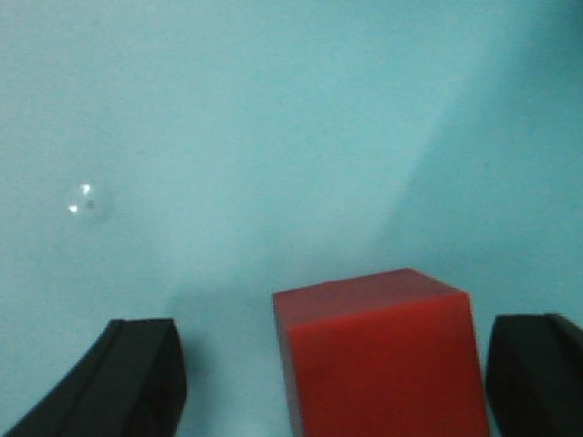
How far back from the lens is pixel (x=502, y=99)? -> 0.16 meters.
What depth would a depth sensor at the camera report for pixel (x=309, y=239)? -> 0.15 meters.
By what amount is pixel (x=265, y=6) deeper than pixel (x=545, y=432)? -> 0.06 meters.
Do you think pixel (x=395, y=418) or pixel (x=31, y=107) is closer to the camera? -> Pixel (x=395, y=418).
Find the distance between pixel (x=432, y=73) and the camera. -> 0.15 meters.
